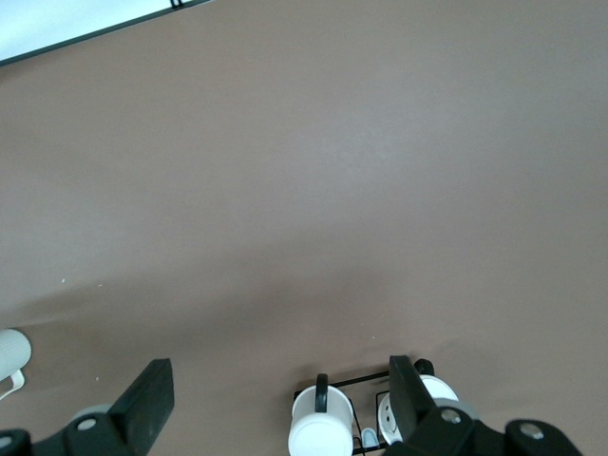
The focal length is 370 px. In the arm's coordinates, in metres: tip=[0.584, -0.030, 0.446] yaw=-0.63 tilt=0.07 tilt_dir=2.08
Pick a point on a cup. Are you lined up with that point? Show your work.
Cup: pixel (321, 410)
Going straight down, the gripper lands at: (315, 242)
Error right in the image ≈ 0.010 m
Error up in the image ≈ -0.218 m
Image right, in the arm's axes = (cos(yaw), sin(yaw)) = (cos(-0.63), sin(-0.63)) = (0.808, -0.589)
Image up, in the arm's axes = (-sin(yaw), cos(yaw)) = (0.589, 0.808)
Move = error right × image right + error up × image up = 0.010 × (0.808, -0.589) + (-0.218) × (0.589, 0.808) = (-0.120, -0.182) m
Target = tip + move = (0.584, -0.030) + (-0.120, -0.182) = (0.464, -0.212) m
Distance to move = √((-0.120)² + (-0.182)²) = 0.218 m
Lined up (within 0.02 m)? 0.218 ≥ 0.02, so no
